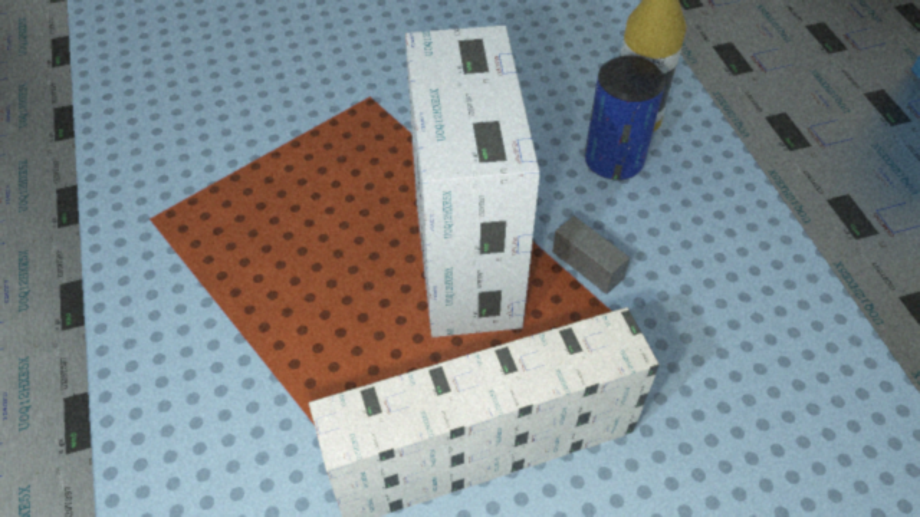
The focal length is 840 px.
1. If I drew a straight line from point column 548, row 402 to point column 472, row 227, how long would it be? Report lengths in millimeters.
148
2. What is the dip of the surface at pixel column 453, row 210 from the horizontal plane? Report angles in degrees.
90
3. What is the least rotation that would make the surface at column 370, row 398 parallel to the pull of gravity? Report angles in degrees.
90
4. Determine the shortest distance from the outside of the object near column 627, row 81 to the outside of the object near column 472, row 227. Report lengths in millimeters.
105
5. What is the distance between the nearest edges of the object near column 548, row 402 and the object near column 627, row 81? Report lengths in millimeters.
240
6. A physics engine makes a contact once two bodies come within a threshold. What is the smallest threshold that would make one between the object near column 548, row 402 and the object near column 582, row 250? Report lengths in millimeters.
93
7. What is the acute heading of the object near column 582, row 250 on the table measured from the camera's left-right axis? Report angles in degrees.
46
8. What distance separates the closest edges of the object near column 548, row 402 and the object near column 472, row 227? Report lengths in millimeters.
75
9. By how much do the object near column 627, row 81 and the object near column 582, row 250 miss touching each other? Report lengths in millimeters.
89
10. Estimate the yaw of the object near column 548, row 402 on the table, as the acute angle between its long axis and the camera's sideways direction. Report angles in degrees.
19
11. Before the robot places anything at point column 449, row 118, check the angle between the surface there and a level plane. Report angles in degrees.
0
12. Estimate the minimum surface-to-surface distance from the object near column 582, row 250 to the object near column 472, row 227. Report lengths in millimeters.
44
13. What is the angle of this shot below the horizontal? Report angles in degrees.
54
